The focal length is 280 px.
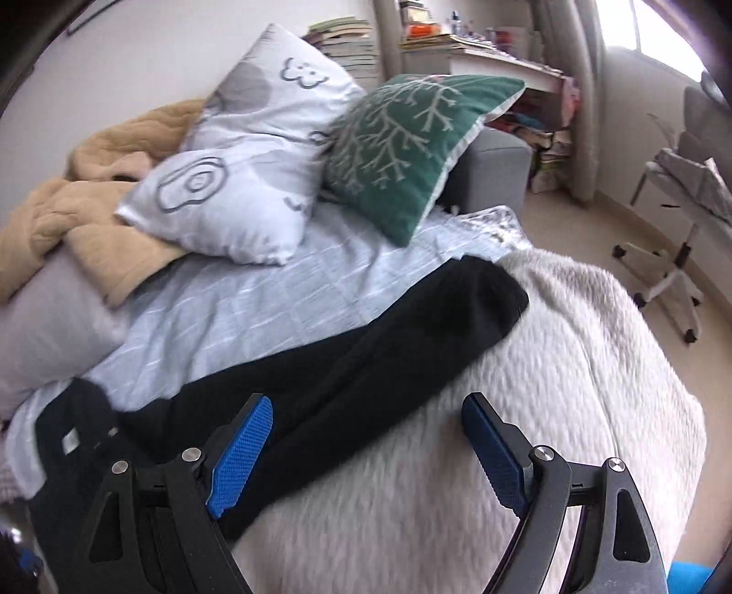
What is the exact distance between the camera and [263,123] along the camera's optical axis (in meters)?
0.46

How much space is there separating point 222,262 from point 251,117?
323mm

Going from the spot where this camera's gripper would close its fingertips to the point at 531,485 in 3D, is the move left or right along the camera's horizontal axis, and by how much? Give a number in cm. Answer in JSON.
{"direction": "right", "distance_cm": 4.5}

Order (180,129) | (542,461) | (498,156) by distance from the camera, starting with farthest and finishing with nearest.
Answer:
(180,129) → (498,156) → (542,461)

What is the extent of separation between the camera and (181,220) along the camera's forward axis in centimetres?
37.1

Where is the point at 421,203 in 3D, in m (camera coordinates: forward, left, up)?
(0.414, -0.083, 0.175)

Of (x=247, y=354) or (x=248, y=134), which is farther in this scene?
(x=248, y=134)

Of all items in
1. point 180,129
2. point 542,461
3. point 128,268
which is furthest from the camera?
point 180,129

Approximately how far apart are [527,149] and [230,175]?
1.915ft

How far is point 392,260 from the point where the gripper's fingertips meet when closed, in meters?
0.32

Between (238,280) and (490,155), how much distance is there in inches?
19.35

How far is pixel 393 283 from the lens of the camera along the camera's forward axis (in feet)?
1.29

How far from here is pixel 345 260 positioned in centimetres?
43.0

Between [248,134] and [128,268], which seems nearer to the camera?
[128,268]

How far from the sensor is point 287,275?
0.42m

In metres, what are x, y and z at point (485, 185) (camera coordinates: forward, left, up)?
(0.459, -0.221, 0.243)

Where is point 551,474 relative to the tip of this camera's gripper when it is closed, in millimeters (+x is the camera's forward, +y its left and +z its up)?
(-72, -50, -8)

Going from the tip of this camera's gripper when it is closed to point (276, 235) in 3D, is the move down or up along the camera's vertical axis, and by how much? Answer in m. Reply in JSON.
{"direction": "up", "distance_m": 0.164}

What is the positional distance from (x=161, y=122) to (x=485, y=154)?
2.930 ft

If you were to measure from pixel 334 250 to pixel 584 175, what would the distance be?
1.67m

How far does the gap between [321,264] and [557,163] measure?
1.61 metres

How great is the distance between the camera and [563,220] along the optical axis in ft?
3.81

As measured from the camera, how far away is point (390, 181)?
426mm

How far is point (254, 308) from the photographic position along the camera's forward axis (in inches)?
15.31

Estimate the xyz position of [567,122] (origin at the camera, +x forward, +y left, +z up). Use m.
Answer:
(0.979, -1.090, 1.052)

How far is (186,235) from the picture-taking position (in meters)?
0.38

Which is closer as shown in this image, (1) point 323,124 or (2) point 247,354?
(2) point 247,354
